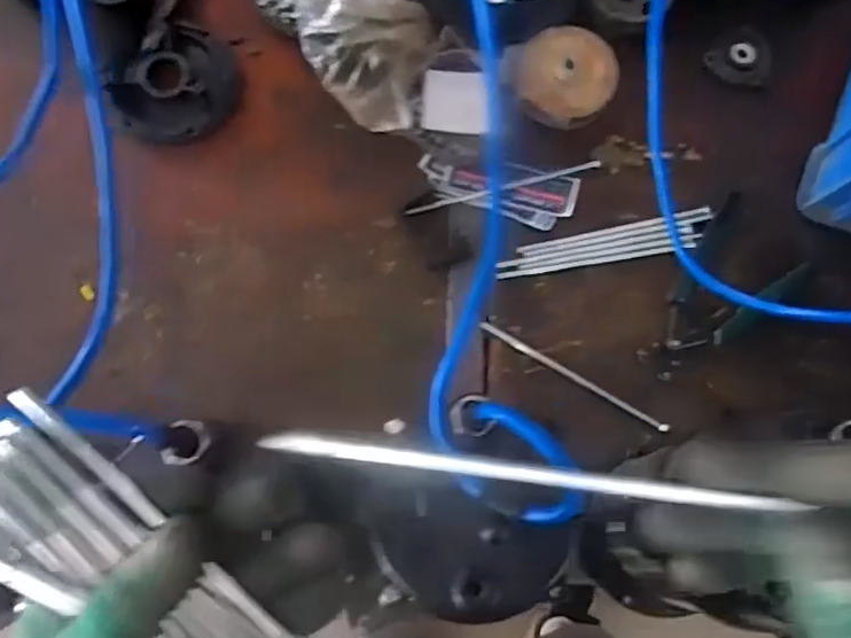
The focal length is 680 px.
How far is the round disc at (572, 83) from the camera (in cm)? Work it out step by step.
Edge pixels: (512, 77), (619, 77)
Actual span ≈ 10.0 cm
Span in the image = 619 − 512 = 107 px
Depth = focal length × actual span / span in the image = 680 × 10.0 / 107 = 63.6 cm
